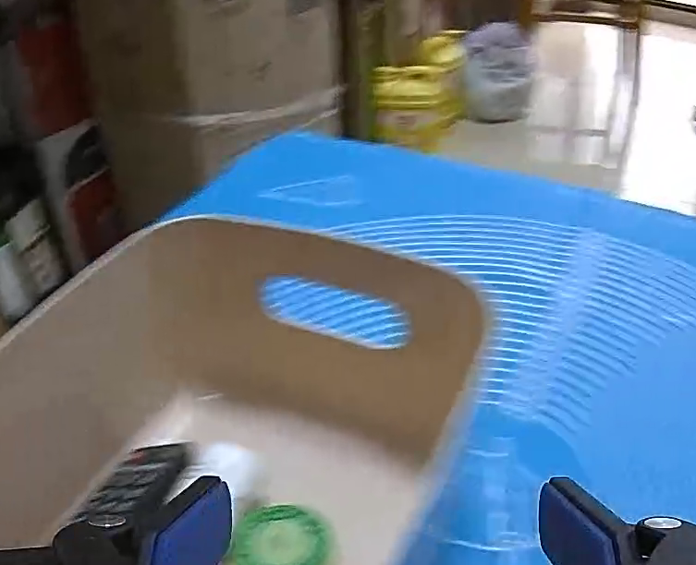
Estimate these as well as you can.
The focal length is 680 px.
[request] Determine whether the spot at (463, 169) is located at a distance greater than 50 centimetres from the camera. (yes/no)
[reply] yes
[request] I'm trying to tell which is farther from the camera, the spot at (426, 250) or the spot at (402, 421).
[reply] spot at (426, 250)
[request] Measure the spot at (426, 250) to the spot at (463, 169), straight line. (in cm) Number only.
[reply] 13.3
